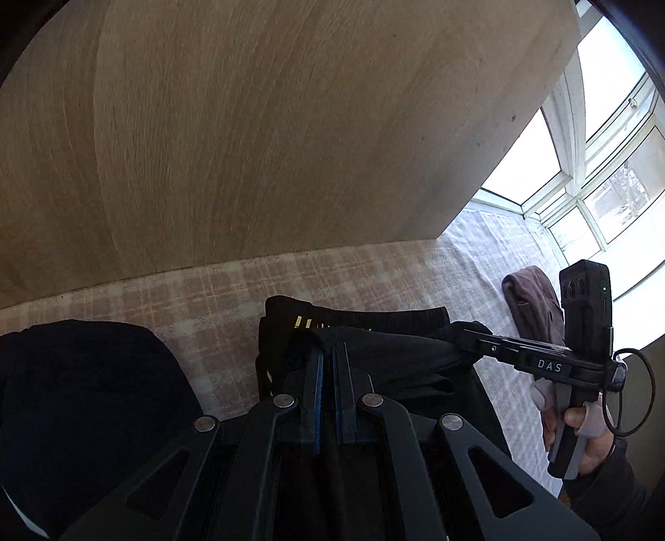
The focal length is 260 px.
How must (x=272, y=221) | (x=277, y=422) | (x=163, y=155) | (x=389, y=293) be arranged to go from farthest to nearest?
(x=389, y=293), (x=272, y=221), (x=163, y=155), (x=277, y=422)

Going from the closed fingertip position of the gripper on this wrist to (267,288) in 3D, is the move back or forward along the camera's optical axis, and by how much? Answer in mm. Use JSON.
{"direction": "forward", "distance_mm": 51}

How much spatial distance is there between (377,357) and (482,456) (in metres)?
0.102

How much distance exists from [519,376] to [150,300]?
1.458 ft

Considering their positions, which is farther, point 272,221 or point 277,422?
point 272,221

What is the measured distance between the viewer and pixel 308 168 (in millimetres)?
144

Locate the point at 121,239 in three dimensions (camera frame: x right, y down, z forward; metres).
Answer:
(-0.115, -0.023, 0.105)

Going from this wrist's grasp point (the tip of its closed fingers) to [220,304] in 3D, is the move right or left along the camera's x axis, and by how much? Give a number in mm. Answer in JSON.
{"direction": "left", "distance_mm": 73}

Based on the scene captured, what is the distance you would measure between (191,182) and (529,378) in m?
0.477

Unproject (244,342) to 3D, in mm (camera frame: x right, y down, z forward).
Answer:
(-55, 39, 155)

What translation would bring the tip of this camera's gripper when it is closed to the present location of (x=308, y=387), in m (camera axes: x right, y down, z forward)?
(-0.007, 0.002, -0.048)

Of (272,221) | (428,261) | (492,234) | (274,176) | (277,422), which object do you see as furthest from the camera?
(492,234)

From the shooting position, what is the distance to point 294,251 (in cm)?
20.5

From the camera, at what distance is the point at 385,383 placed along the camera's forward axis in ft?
0.483

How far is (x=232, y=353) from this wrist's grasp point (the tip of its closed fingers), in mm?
65

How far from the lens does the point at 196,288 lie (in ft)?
0.511

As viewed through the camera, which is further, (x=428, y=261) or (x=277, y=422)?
(x=428, y=261)

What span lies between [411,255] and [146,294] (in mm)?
258

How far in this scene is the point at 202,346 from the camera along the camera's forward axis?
141 mm

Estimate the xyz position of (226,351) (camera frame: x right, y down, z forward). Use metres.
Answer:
(-0.065, 0.044, 0.147)

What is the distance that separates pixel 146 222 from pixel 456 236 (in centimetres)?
38.8

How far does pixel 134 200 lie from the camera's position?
0.093 meters

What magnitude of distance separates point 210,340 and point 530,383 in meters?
0.440

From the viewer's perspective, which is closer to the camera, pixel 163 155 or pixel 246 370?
pixel 163 155

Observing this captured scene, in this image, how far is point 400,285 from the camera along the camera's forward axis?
0.807ft

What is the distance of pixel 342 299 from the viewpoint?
206 millimetres

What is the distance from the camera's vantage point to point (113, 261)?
0.112 meters
